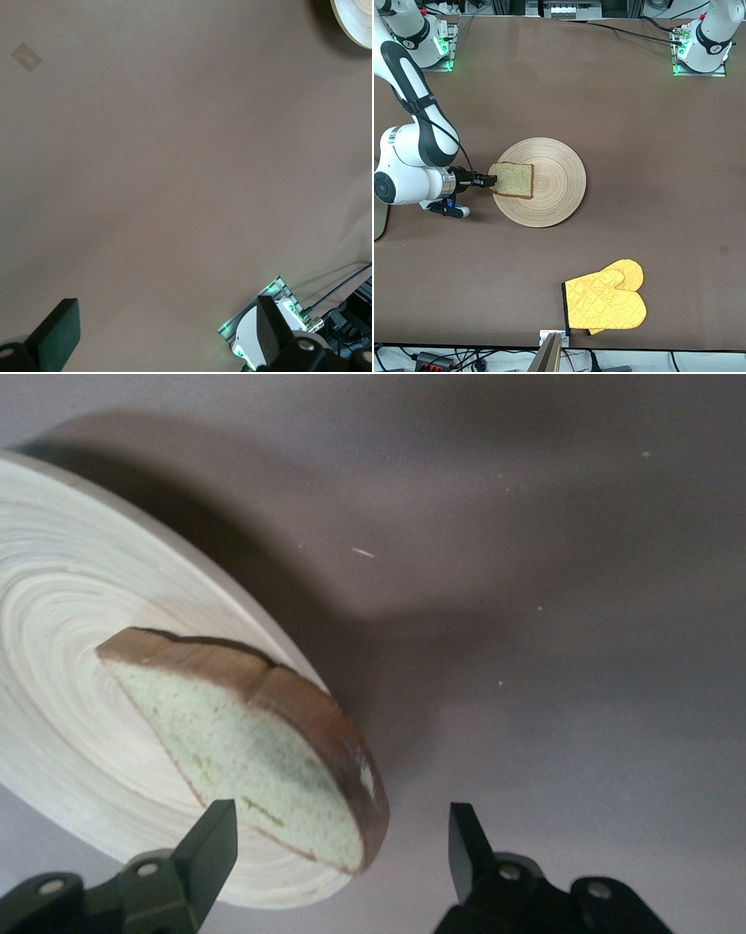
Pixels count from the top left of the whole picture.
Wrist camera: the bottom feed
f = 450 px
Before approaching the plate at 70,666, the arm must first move 0.169m left and 0.041m up.
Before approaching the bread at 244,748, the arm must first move 0.043m left and 0.019m up.
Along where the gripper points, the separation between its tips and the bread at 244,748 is 0.027m.
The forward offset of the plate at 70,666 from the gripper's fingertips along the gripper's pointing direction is 0.109m.
